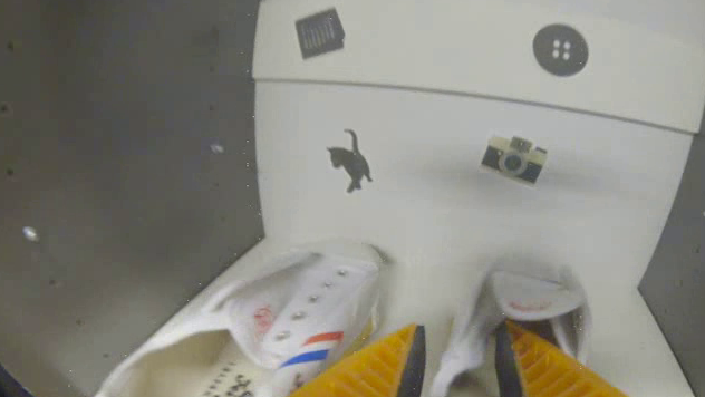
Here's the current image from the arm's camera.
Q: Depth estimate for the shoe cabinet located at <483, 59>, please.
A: 20.3 cm
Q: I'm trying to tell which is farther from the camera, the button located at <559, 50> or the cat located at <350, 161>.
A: the cat
